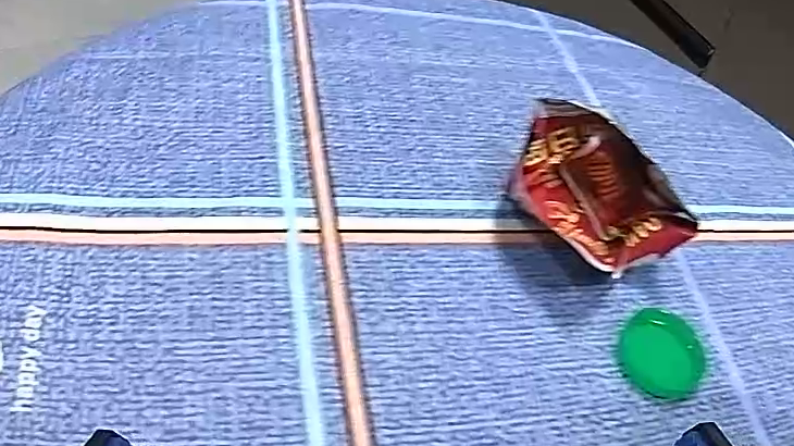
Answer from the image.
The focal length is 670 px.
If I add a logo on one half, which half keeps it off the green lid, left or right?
Left
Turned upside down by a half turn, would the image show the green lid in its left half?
Yes
